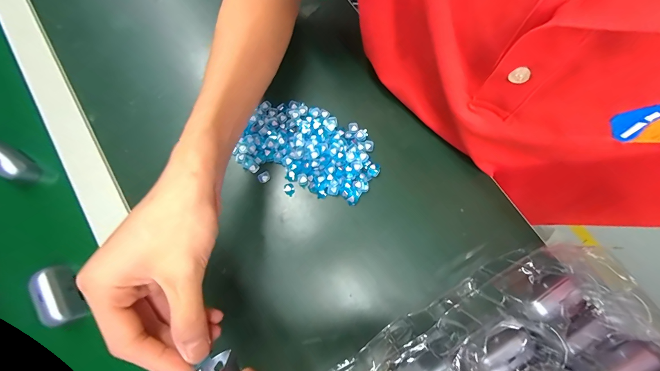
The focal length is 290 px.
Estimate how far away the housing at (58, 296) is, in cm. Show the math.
Opposite edges: (45, 267), (66, 323)
Actual size ≈ 5.8 cm
Size in the image = sqrt((66 - 45)^2 + (323 - 267)^2) = 60 px
Depth = focal length * actual size / size in the image = 290 * 5.8 / 60 = 28.0 cm
